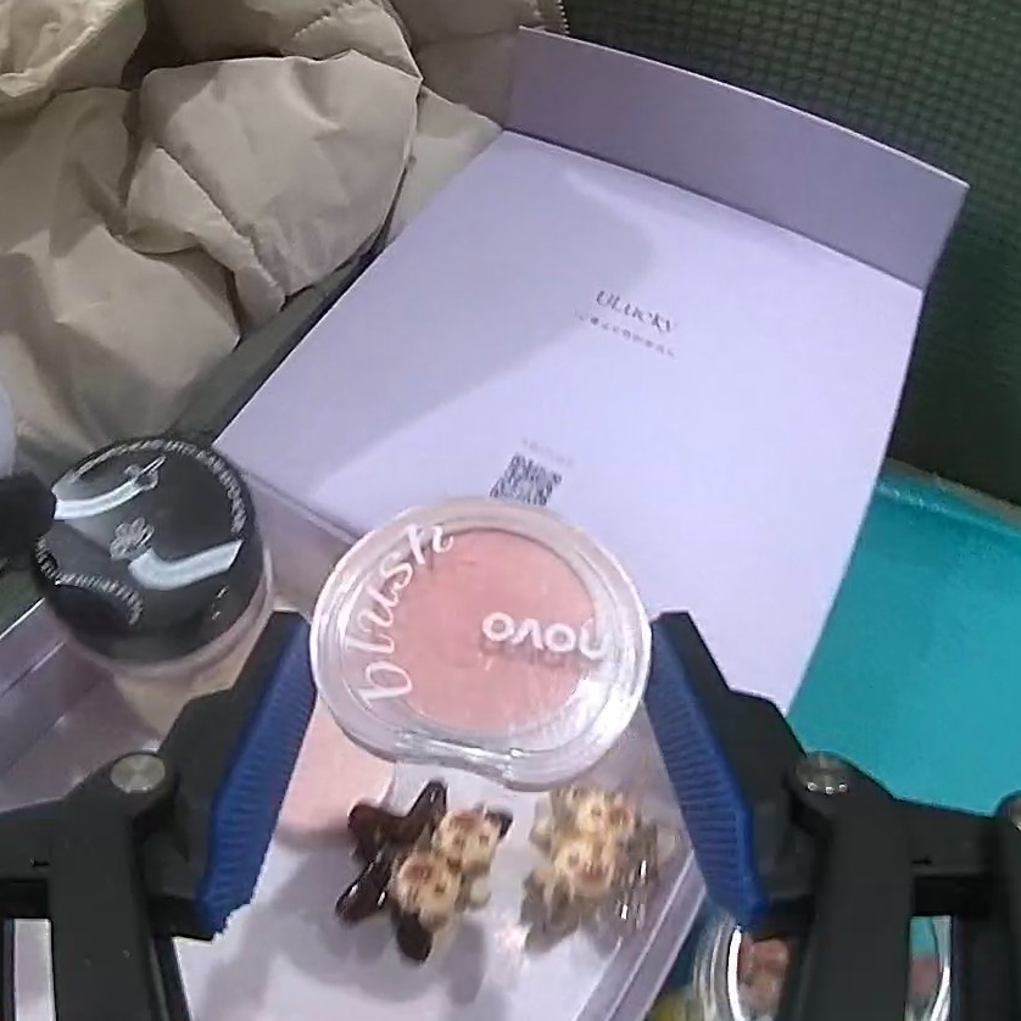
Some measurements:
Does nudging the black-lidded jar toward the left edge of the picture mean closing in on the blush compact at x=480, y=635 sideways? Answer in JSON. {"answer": "no"}
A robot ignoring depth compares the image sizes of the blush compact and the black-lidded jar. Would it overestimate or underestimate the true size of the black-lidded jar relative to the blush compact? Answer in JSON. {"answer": "underestimate"}
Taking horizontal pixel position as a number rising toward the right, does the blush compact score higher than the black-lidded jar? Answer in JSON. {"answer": "yes"}
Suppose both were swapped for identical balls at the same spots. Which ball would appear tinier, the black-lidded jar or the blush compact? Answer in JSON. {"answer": "the black-lidded jar"}
